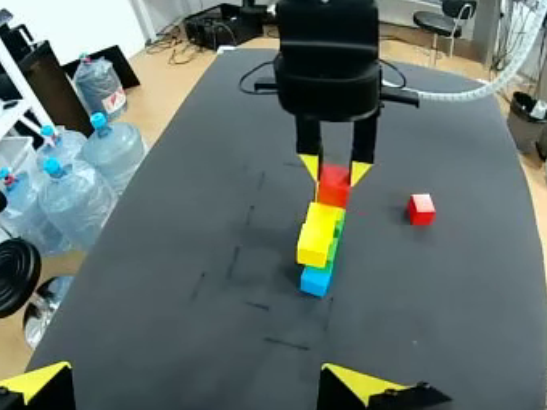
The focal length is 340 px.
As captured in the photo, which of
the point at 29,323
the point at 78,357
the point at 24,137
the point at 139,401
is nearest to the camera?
the point at 139,401

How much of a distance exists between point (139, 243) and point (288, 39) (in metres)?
0.35

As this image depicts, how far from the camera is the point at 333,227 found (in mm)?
350

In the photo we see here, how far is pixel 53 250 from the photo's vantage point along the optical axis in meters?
1.28

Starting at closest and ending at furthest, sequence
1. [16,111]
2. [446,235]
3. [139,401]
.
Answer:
[139,401] → [446,235] → [16,111]

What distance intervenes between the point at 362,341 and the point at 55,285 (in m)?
1.25

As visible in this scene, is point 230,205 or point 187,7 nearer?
point 230,205

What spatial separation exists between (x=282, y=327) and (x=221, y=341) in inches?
2.82

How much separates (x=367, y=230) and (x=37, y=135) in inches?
64.12

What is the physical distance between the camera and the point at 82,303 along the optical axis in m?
0.39

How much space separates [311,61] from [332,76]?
0.02m

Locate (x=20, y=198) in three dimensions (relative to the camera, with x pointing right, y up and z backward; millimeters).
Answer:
(-963, 52, -1042)

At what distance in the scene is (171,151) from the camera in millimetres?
569

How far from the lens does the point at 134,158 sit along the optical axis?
1.28m

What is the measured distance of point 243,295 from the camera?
394 millimetres

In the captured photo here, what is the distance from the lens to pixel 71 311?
1.250ft

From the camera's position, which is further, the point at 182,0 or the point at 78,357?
the point at 182,0

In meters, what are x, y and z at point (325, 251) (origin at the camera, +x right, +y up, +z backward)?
(0.052, -0.044, -0.327)

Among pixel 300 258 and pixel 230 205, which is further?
pixel 230 205

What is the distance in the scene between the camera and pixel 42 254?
4.198 ft

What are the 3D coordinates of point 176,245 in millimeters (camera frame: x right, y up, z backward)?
(-132, -54, -444)

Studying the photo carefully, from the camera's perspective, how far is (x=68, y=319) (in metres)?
0.37

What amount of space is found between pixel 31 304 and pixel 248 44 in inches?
88.94
